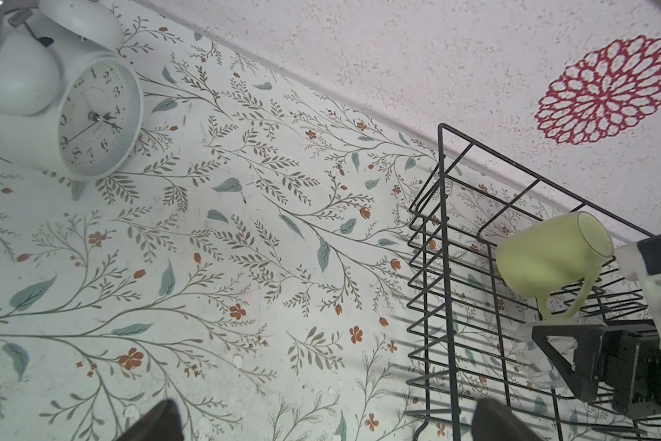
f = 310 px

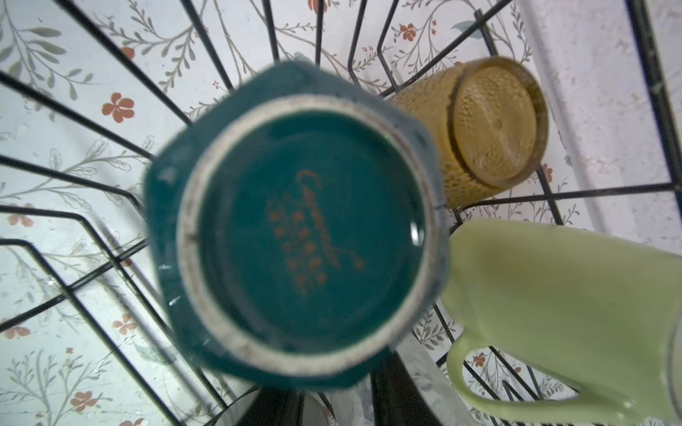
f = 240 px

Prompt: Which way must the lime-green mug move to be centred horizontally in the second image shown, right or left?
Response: left

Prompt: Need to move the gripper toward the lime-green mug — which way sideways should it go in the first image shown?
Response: right

